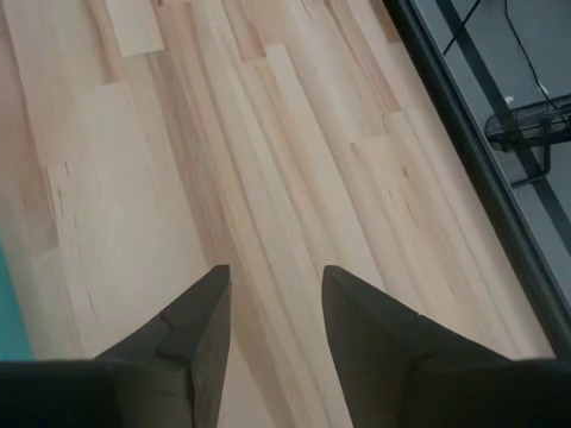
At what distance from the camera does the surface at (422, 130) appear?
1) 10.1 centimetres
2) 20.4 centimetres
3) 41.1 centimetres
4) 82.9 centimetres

3)

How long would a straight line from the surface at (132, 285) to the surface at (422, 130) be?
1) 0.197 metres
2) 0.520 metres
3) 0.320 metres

3)

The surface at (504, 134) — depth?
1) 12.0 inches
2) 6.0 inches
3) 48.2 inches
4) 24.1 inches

3)

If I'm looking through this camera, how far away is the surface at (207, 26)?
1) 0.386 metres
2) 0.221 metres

1)

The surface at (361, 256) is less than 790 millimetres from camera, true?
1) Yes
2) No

1)

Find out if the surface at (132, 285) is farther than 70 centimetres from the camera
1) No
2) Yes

1)

